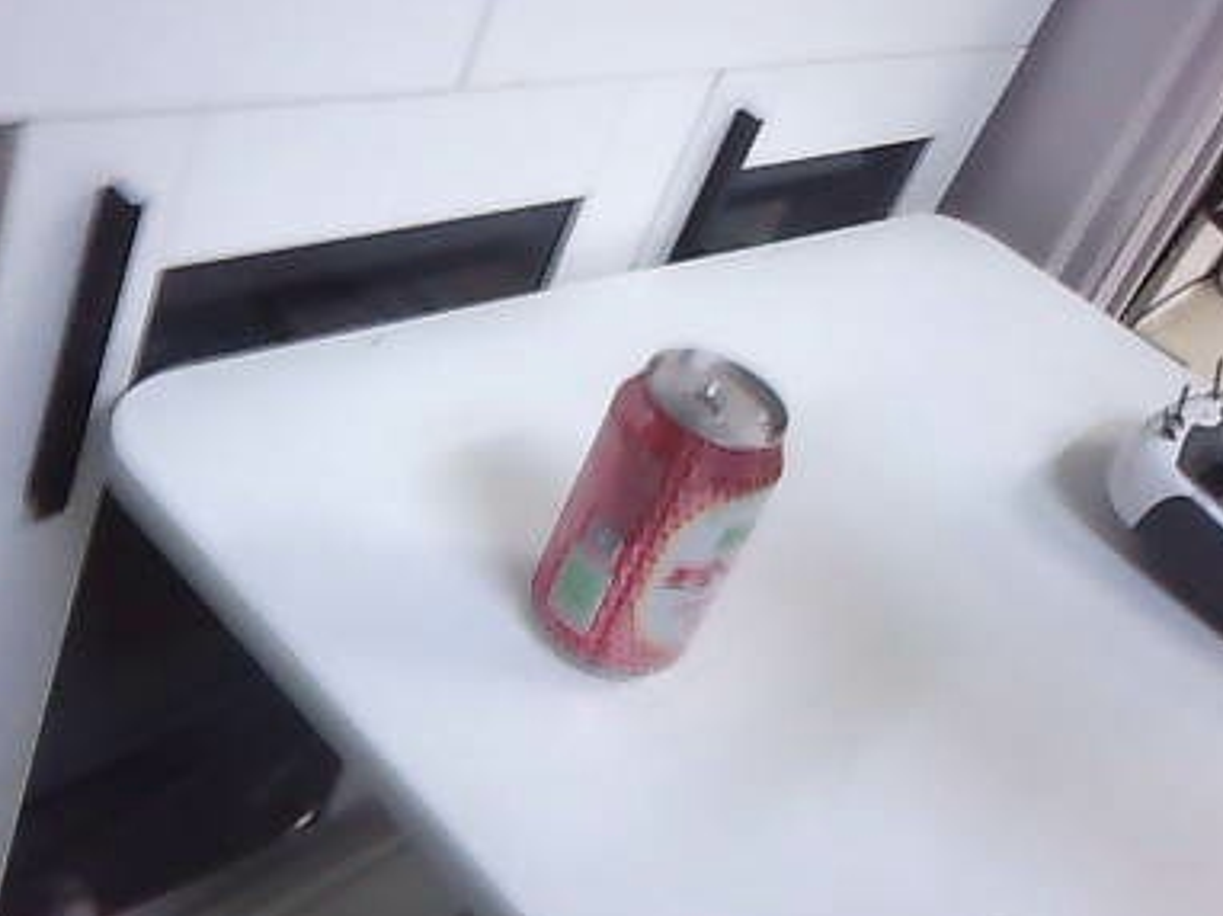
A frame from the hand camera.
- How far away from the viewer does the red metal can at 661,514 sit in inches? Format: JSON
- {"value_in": 19.2}
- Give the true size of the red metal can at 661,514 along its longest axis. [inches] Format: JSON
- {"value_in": 4.9}
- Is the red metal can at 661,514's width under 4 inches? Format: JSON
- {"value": true}
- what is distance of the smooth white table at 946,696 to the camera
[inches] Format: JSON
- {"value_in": 23.5}
